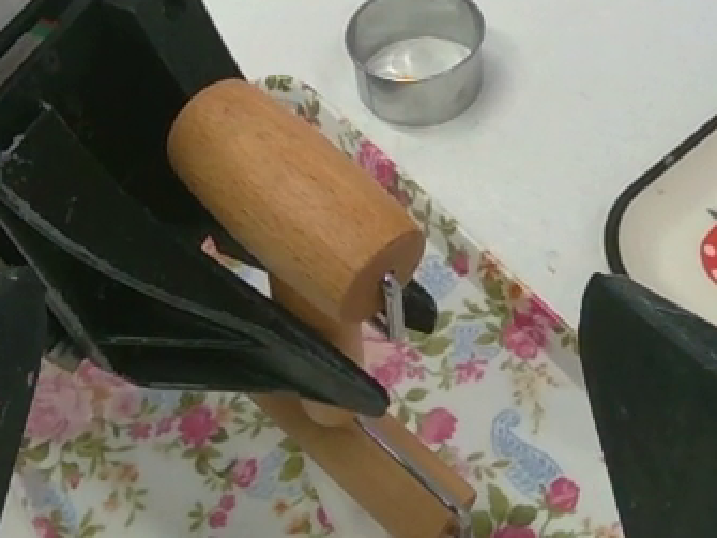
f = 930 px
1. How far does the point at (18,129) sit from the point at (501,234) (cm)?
26.4
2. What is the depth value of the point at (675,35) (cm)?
47.8
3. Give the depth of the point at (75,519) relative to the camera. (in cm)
38.2
